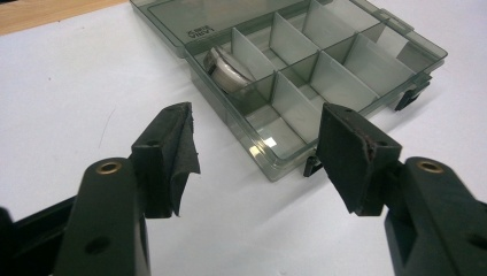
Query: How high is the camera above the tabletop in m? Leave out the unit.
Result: 0.179
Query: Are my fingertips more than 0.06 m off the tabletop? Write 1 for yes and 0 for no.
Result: 1.
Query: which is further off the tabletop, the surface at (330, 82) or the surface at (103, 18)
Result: surface at (330, 82)
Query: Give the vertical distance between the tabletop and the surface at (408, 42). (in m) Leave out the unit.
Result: 0.033
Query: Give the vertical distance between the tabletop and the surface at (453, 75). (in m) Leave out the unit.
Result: 0.000
